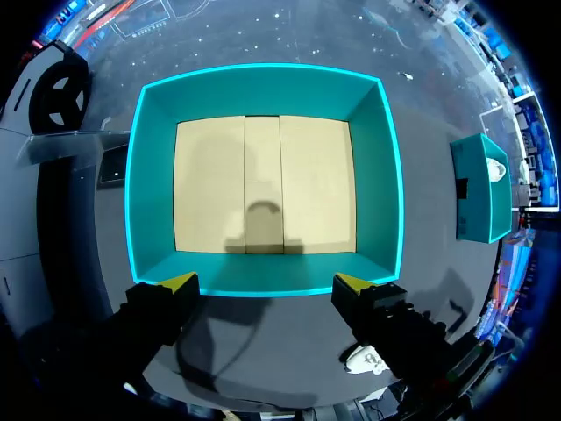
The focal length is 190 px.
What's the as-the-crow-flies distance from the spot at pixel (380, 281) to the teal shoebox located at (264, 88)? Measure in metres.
That's roughly 0.325 m.

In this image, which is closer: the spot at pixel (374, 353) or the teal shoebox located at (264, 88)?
The closer one is the teal shoebox located at (264, 88).

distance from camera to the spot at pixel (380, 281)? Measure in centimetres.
Somewhere near 20.2 cm.

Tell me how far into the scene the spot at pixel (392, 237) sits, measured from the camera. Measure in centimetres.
22.0 cm from the camera.

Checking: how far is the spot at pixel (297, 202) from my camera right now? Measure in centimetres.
Somewhere near 33.3 cm.

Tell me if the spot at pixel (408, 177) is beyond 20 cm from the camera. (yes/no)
yes

